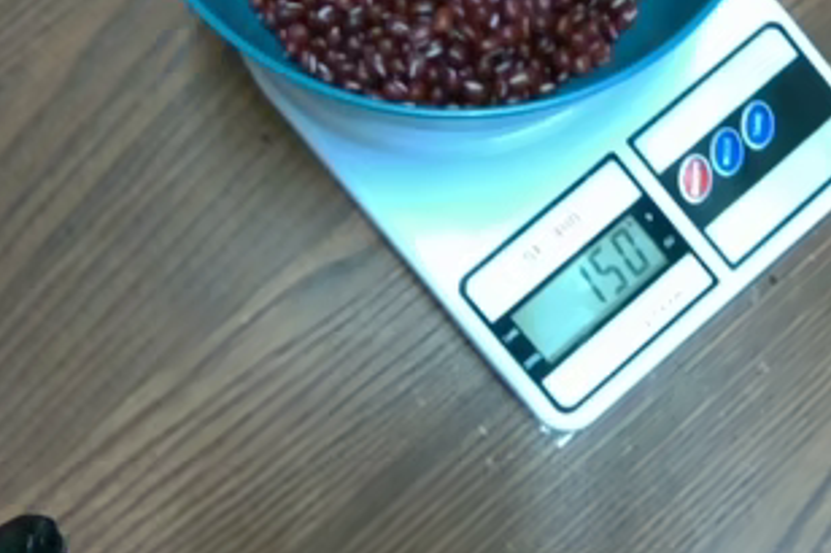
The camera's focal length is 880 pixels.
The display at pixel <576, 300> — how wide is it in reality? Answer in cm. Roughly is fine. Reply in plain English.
To grasp the display at pixel <576, 300>, the gripper must open about 2 cm.
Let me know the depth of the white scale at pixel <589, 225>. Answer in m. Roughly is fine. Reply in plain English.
From the lens, the white scale at pixel <589, 225> is about 0.28 m away.
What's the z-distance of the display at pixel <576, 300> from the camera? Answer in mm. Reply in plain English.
The depth of the display at pixel <576, 300> is 283 mm.
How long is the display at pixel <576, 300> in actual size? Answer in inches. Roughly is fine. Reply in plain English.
In the real world, the longest dimension of the display at pixel <576, 300> is about 2 in.
